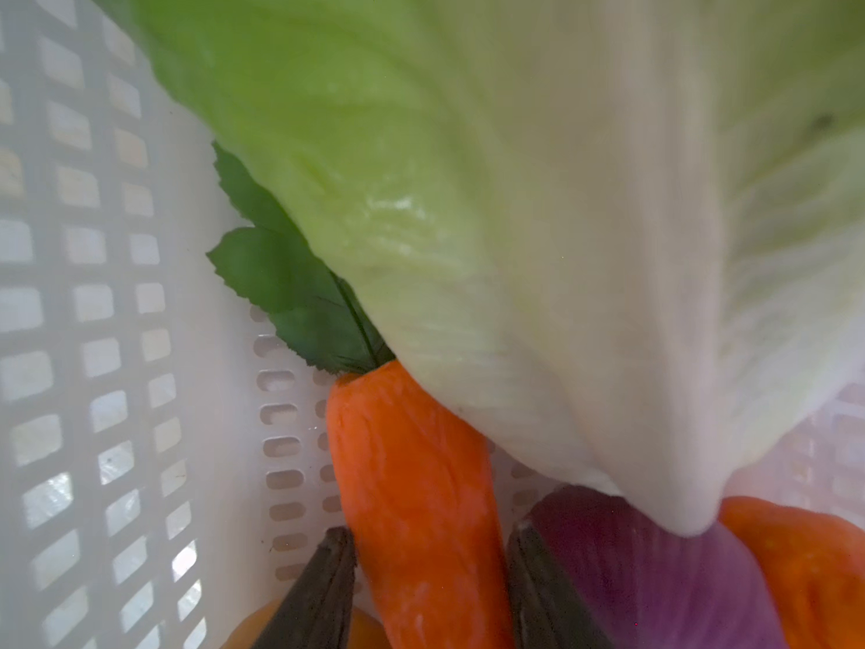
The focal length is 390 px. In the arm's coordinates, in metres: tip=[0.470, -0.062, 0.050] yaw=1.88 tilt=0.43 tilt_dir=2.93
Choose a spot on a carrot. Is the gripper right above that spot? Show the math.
Carrot: at (417, 510)
Where the gripper would land: (422, 553)
Offset right in the image ≈ -0.004 m
Offset up in the image ≈ 0.017 m
Image right, in the arm's axes = (cos(yaw), sin(yaw)) = (cos(1.88), sin(1.88)) = (-0.304, 0.953)
Image up, in the arm's axes = (-sin(yaw), cos(yaw)) = (-0.953, -0.304)
Move = offset right · image right + offset up · image up = -0.004 · (-0.304, 0.953) + 0.017 · (-0.953, -0.304) = (-0.015, -0.009) m
New position = tip + move = (0.470, -0.062) + (-0.015, -0.009) = (0.455, -0.071) m
Distance to move = √((-0.015)² + (-0.009)²) = 0.017 m
Lined up (within 0.02 m)? 0.017 < 0.02, so yes
